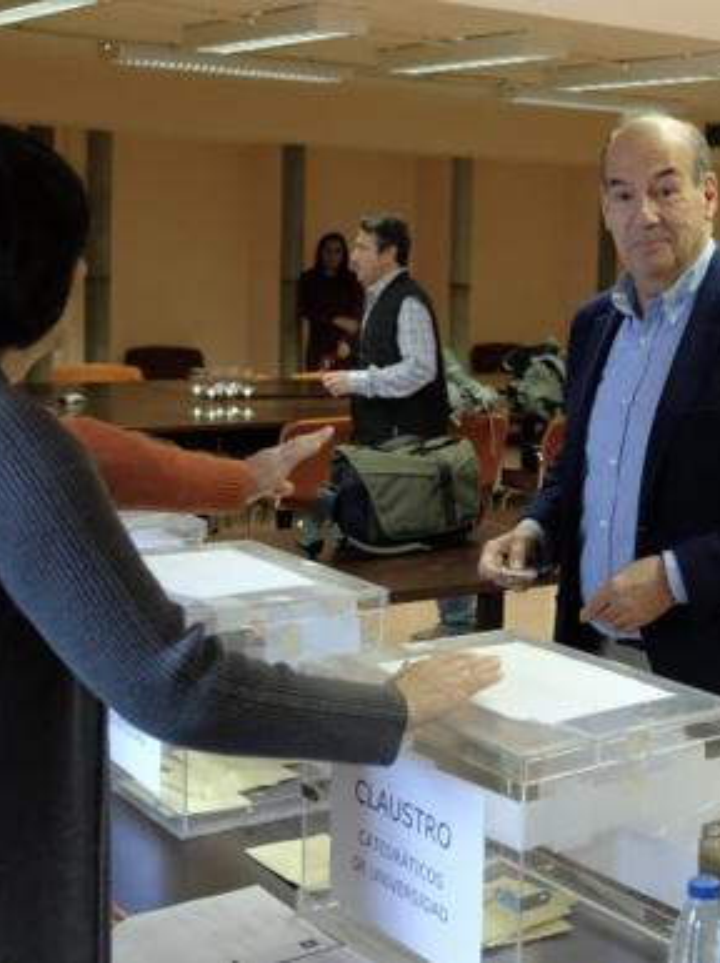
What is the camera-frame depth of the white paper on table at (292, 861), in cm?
185.0
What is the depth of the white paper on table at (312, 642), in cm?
204.1
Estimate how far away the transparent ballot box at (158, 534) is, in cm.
259.4
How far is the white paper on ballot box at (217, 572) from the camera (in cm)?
218.4
